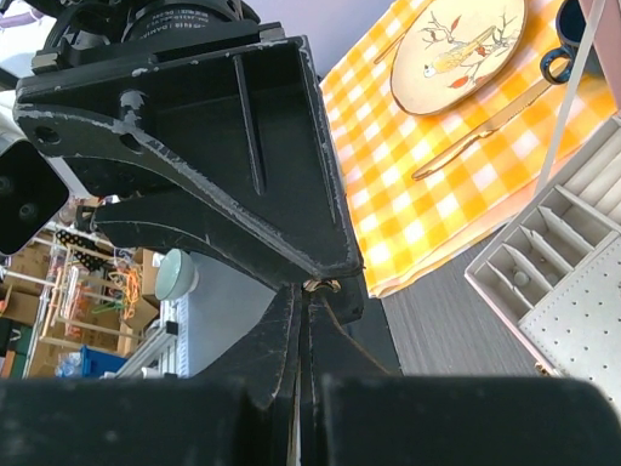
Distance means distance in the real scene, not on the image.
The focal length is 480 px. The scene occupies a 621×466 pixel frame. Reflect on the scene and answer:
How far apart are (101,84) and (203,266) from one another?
33.25 inches

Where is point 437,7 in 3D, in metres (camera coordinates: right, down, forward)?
(0.176, -0.312, 0.659)

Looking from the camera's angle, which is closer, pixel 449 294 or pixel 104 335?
pixel 449 294

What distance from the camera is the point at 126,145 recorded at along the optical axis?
159mm

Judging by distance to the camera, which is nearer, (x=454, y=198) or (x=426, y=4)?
(x=454, y=198)

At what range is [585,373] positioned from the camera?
1.026 feet

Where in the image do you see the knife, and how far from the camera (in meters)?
[478, 132], 0.545 meters

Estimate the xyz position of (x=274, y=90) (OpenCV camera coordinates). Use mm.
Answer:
(-13, -51, 170)

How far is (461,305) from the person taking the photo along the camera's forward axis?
492 millimetres

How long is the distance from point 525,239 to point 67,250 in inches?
140.36

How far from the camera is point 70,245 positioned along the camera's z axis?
11.077 ft

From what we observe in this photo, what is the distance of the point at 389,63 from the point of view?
0.723 meters

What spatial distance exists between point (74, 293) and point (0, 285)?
68.7cm

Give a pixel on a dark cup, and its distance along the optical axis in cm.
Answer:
(563, 54), 43.6 cm

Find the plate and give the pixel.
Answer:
(460,23)

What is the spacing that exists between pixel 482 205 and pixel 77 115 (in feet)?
1.438

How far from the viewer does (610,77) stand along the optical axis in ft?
1.090

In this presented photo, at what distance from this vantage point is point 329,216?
0.149 meters

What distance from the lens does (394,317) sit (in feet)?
1.815

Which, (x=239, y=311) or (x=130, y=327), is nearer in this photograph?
(x=239, y=311)
